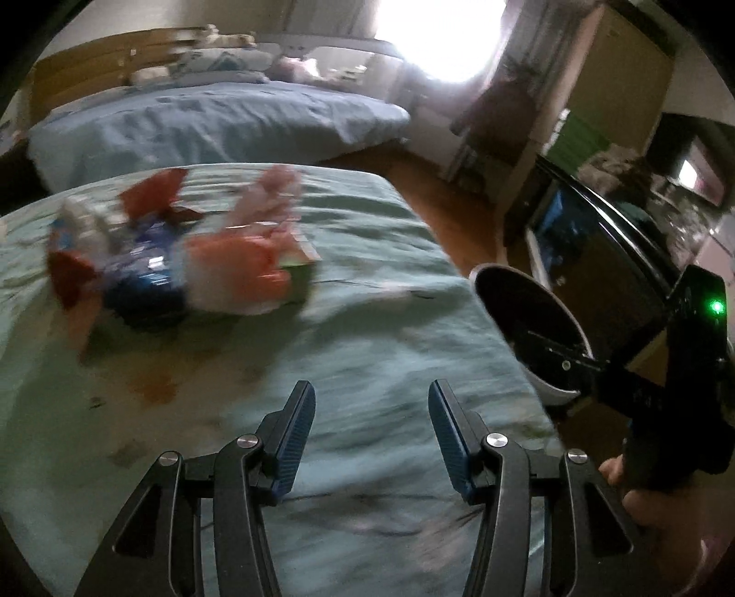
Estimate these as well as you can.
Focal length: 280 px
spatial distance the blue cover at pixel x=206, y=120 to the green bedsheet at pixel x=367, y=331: 552 millimetres.
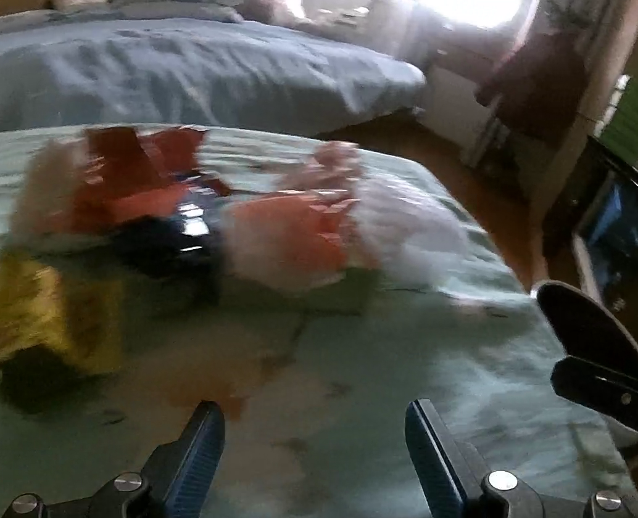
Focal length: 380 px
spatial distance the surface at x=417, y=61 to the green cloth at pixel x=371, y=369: 1916 millimetres.
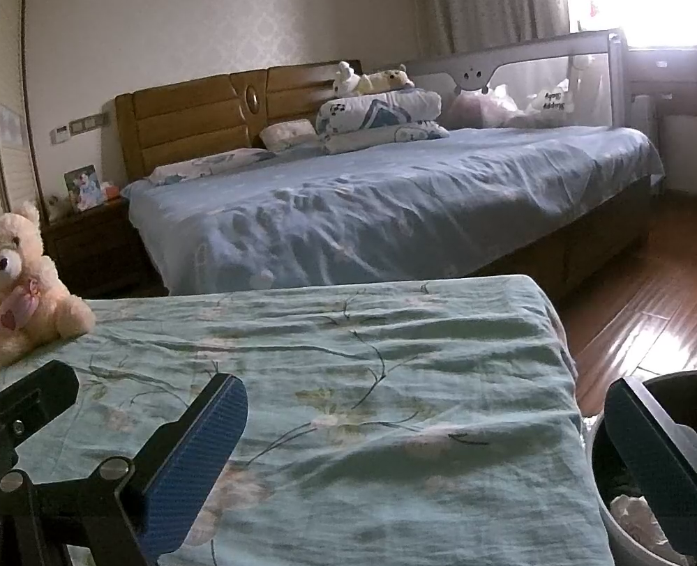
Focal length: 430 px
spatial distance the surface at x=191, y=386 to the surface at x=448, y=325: 240 millimetres.
